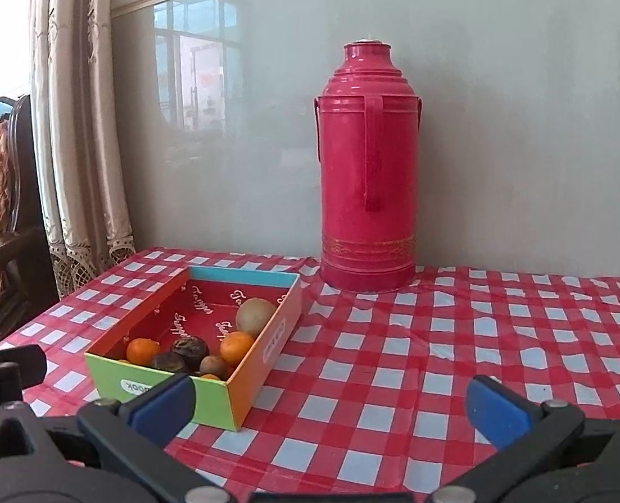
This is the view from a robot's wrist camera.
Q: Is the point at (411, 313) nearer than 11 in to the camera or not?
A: No
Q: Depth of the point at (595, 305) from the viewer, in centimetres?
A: 51.6 cm
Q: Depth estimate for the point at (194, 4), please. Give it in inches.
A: 27.6 in
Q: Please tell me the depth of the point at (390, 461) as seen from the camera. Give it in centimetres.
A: 30.5 cm
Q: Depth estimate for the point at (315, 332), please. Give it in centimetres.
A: 50.8 cm
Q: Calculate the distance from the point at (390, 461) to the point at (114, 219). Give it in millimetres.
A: 744 mm
